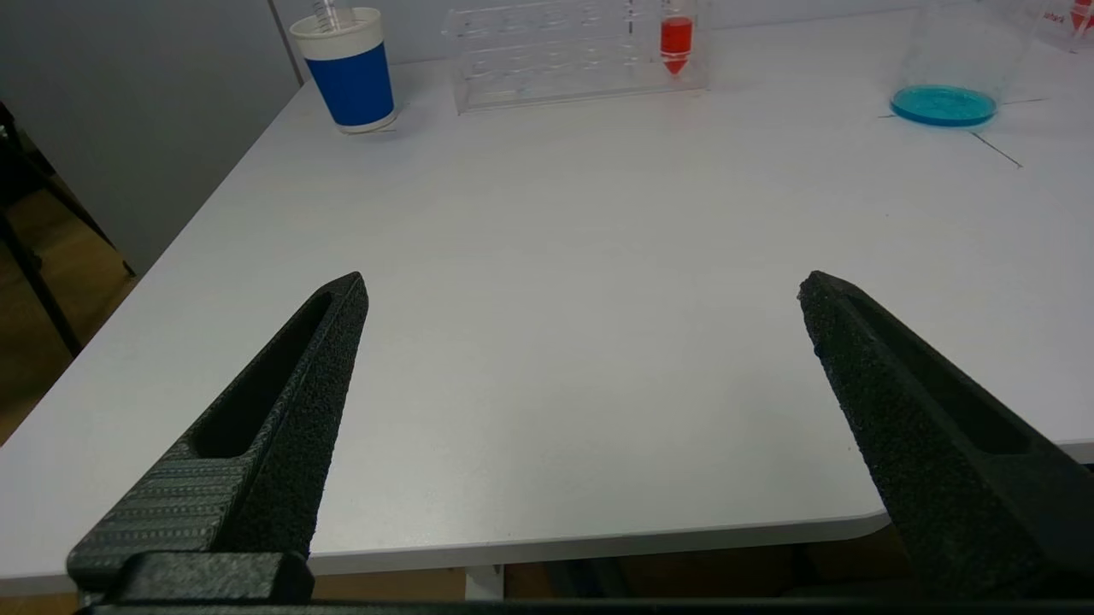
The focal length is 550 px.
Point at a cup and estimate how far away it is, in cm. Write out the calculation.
Pixel: (344, 54)
Opposite edges: (314, 78), (387, 65)
Apparent span = √((387 - 314)² + (78 - 65)²) = 74 px
Physical span ≈ 6.6 cm
Depth = focal length · physical span / apparent span = 550 · 6.6 / 74 = 49.1 cm
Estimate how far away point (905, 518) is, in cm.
8.2
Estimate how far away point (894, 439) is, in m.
0.086
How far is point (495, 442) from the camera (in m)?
0.256
